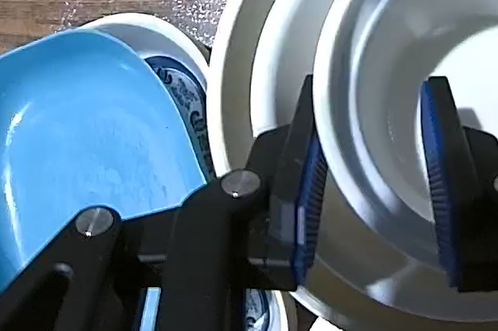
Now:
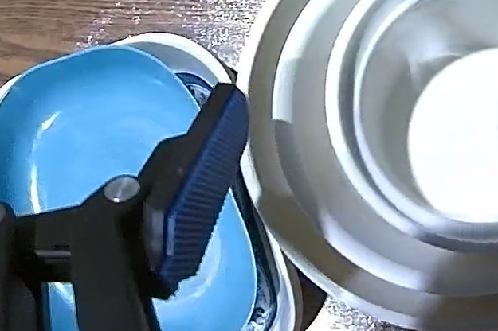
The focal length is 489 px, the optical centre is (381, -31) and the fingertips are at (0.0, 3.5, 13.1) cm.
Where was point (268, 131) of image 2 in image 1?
[247, 125]
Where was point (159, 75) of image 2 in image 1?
[128, 60]
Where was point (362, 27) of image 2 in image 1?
out of view
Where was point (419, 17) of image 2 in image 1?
out of view
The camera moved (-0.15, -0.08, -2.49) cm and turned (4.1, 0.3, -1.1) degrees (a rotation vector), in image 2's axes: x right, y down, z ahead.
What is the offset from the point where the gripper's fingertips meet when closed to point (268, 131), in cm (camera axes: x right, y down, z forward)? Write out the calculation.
Match in image 1: (247, 125)
Lens distortion: noticeable, but triangulation still works here
Corrected for the turn = (247, 125) rotated by (-4.1, -0.3, 1.1) degrees = (237, 162)
Disparity in x = 237 − 268 = -31 px
Pixels from centre = 237 − 381 = -144 px
Depth = (focal length × move right − pixels from centre × move ahead) / disparity = (489 × (-0.15) − (-144) × (-2.49)) / (-31) = (-73.35 − 358.56) / (-31) = -431.91 / (-31) = 13.9 cm
Right of the camera ≈ -3.4 cm
Down from the camera ≈ 4.9 cm
From the fingertips = (right, down, depth) − fingertips = (-3.4, 4.9, 13.9) − (0.0, 3.5, 13.1) = (-3.4, 1.4, 0.8) cm
If I closed now, would that point be between the fingertips? maybe
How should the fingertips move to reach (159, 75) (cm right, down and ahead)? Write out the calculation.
Match in image 1: (128, 60)
Lens distortion: too large to triangulate
Depth by eye ≈ 16.7 cm
Right of the camera ≈ -8.3 cm
Down from the camera ≈ 4.0 cm
From the fingertips = (right, down, depth) − fingertips = (-8.3, 4.0, 16.7) − (0.0, 3.5, 13.1) = (-8.3, 0.5, 3.6) cm
If I closed now, would that point be between the fingertips? no
